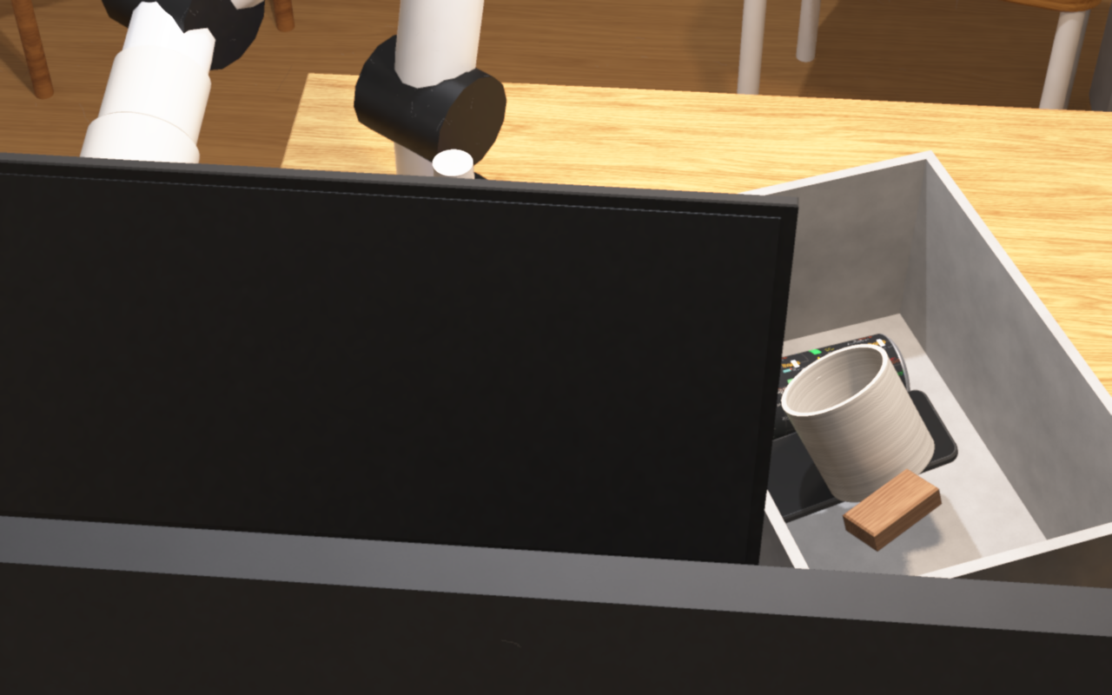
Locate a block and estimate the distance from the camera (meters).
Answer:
[892,510], 1.250 meters

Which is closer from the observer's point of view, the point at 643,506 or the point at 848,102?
the point at 643,506

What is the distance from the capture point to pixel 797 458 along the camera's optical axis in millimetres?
1367

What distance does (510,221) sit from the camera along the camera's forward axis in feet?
3.315

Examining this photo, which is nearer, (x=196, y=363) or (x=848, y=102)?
(x=196, y=363)

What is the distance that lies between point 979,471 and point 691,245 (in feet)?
1.732

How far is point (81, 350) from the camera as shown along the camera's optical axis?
1115mm

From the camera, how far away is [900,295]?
1.555m

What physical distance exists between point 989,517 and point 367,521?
494 millimetres

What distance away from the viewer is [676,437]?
112.0cm

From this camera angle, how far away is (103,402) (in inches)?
45.16

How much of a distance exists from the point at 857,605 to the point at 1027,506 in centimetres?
82.7

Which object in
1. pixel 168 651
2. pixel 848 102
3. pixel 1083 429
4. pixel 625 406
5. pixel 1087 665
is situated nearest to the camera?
pixel 1087 665

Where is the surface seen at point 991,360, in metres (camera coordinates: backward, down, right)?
(-1.422, 0.010, 0.329)

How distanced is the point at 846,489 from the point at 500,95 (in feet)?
1.504

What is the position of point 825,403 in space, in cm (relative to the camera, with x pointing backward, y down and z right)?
(-134.1, 4.0, 19.2)

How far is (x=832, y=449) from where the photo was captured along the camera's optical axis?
1.281 m

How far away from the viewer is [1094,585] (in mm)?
1230
